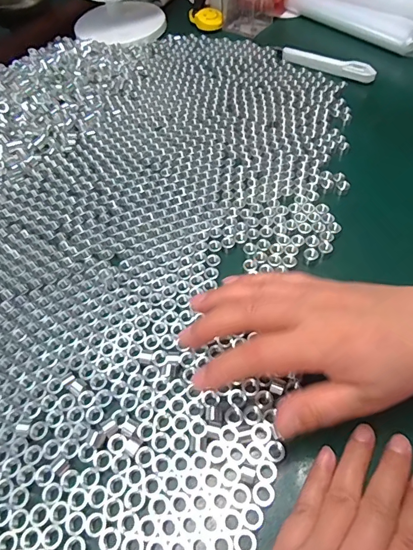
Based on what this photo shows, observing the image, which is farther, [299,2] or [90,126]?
[299,2]

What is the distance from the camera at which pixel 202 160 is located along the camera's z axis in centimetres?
41.7

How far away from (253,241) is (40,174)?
239 mm

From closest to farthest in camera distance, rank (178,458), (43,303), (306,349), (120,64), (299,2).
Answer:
(306,349)
(178,458)
(43,303)
(120,64)
(299,2)

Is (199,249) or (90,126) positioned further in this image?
(90,126)

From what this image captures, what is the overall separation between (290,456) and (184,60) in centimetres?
49.7

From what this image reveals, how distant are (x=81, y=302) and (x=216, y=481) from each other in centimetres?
16.8

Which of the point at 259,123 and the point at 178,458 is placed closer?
the point at 178,458

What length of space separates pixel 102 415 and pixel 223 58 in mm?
468

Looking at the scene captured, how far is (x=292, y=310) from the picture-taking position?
233 millimetres

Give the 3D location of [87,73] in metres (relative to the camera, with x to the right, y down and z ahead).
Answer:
(-0.153, -0.258, 0.507)

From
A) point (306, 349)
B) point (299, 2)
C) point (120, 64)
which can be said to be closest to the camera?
point (306, 349)

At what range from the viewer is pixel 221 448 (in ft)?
0.85

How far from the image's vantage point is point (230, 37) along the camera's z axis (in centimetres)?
55.8

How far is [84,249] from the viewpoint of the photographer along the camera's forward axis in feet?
1.18

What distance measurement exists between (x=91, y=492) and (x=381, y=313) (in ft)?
0.67

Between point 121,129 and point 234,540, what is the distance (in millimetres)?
400

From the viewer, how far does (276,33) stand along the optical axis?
62.0 centimetres

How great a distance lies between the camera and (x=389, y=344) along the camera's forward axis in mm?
220

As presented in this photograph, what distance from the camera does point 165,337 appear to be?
1.002ft

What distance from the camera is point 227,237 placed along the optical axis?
0.35 m

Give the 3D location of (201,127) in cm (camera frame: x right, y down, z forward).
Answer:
(-0.5, -16.5, 44.6)

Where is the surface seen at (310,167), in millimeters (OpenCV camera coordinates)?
(102, -106, 395)
